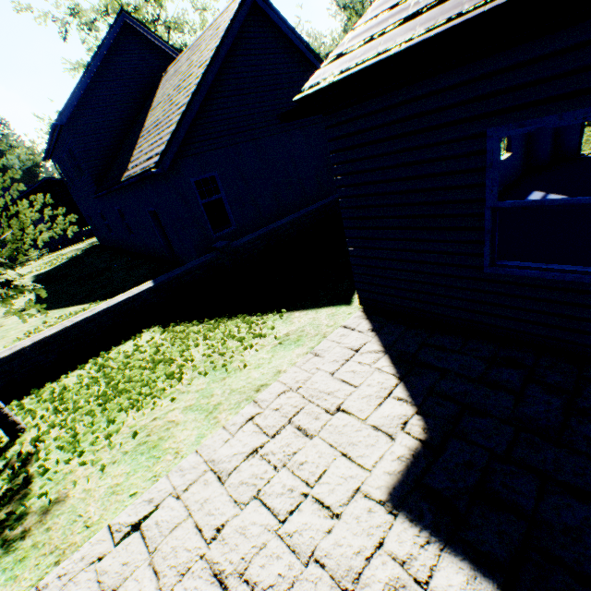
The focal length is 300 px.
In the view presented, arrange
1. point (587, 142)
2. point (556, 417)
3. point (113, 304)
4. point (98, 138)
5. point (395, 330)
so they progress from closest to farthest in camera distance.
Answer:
point (556, 417) → point (395, 330) → point (113, 304) → point (587, 142) → point (98, 138)

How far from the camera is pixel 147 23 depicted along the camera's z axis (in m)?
27.1

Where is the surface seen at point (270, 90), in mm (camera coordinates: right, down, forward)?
(-955, -7730, 11117)

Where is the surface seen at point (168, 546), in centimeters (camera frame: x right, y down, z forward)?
(-118, 234, 276)

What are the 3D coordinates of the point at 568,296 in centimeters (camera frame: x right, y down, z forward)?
(292, 1, 316)

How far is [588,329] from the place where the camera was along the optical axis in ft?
10.4

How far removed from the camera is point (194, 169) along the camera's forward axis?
977cm

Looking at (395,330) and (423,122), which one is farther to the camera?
(395,330)

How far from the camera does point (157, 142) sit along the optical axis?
31.6 feet

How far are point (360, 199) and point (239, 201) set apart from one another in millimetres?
7598

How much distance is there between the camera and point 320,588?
222cm

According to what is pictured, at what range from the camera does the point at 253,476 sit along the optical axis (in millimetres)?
3146

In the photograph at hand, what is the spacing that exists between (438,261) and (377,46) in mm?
2622

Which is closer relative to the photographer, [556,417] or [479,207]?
[556,417]

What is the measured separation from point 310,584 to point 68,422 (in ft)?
14.9

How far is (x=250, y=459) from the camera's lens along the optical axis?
3328 millimetres

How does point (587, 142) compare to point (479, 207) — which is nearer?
point (479, 207)

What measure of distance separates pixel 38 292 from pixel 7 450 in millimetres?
2466

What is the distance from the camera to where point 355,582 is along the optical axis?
86.7 inches

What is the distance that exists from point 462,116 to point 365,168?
1311 mm

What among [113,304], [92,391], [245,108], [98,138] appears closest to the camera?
[92,391]

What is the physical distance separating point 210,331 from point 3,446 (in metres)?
3.58

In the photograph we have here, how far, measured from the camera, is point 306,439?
3373mm
